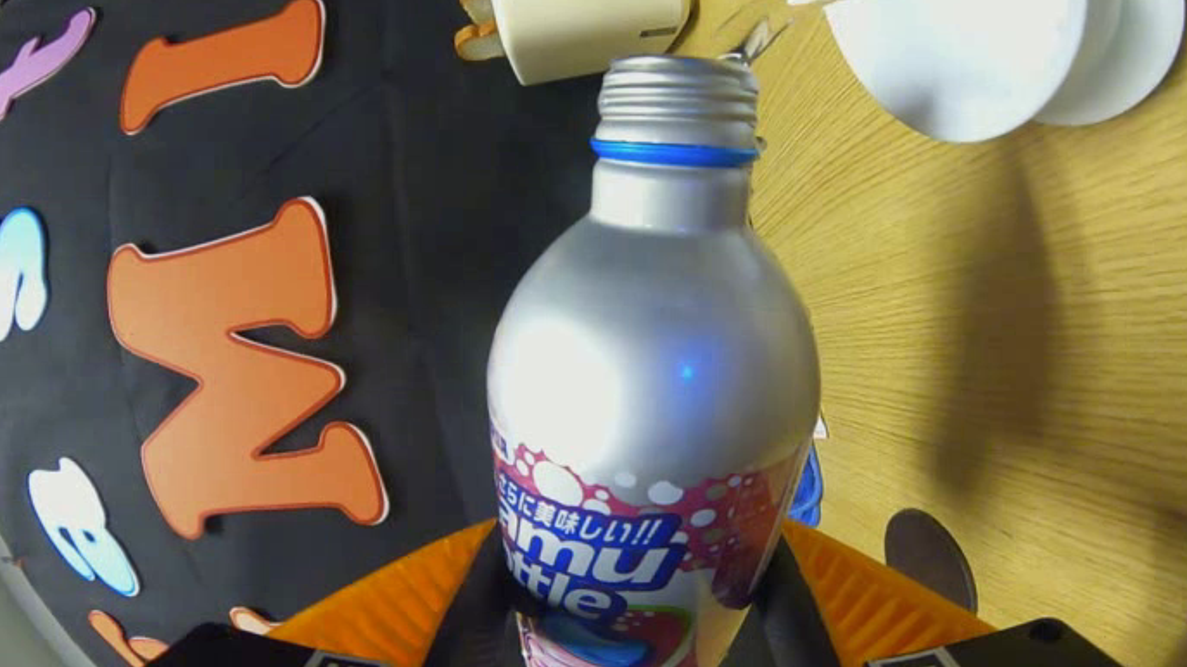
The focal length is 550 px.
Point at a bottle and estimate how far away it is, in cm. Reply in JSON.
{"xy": [655, 368], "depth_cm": 8.0}
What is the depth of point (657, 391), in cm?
8.0
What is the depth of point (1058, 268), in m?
0.116
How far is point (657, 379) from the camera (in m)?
0.080
